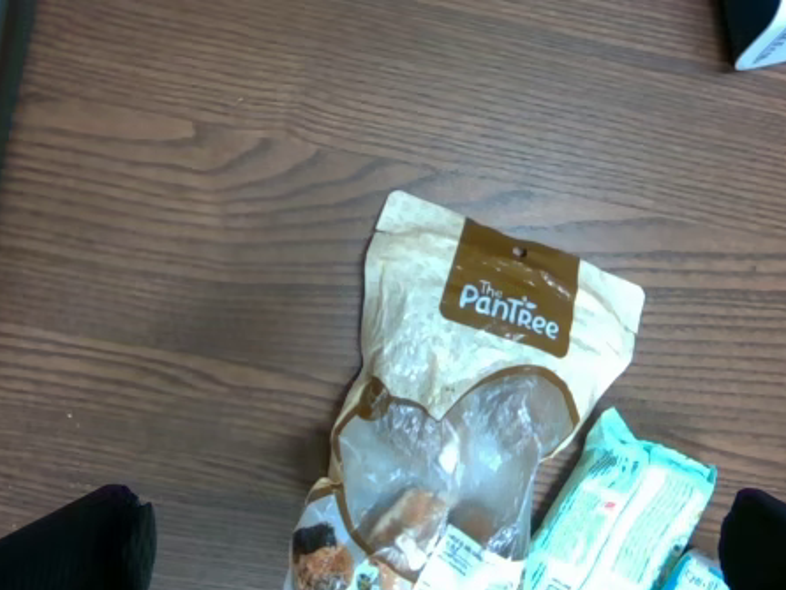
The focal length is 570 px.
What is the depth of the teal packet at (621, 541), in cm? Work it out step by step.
Physical size ≈ 6.8 cm
Edges: (554, 506), (666, 565)
Size in the image = √((666 − 554)² + (565 − 506)²) = 127 px
Distance from the camera = focal length × physical size ÷ size in the image = 570 × 6.8 ÷ 127 = 30.5 cm
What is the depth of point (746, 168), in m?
0.332
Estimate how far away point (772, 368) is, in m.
0.335
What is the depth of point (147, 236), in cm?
30.2
